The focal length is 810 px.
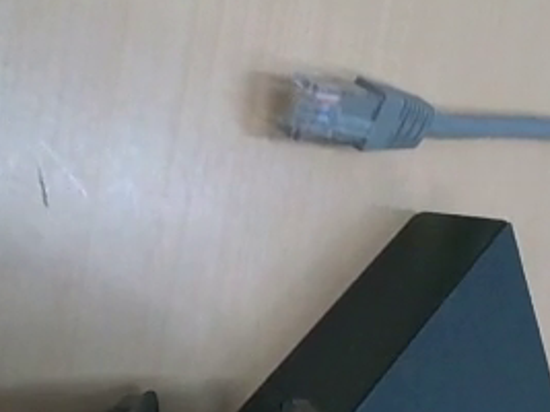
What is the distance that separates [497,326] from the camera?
190 mm

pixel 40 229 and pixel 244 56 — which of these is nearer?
pixel 40 229

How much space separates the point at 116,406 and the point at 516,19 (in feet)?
0.500

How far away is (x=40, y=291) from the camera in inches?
5.12

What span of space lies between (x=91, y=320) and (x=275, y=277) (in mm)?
44

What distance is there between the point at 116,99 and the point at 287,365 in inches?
2.66

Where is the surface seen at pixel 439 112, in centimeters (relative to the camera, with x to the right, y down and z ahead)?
(3.8, -2.1, 19.5)

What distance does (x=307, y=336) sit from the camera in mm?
176

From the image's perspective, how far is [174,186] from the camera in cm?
14.8

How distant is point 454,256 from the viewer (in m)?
0.184

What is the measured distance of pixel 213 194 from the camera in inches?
6.09

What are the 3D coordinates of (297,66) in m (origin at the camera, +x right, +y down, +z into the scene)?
(0.004, -0.027, 0.168)

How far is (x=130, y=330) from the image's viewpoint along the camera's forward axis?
143 millimetres

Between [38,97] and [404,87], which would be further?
[404,87]

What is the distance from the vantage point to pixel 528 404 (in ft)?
0.667

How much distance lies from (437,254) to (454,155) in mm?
34

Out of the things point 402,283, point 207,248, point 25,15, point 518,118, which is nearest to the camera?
point 25,15

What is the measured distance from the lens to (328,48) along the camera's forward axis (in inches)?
6.85

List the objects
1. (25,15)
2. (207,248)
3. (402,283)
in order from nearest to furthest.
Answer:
(25,15) → (207,248) → (402,283)

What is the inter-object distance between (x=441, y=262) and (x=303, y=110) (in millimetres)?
52

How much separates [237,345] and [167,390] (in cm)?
1.9

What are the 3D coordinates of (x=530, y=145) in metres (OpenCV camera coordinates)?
(0.072, -0.017, 0.235)

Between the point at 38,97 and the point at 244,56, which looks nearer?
the point at 38,97
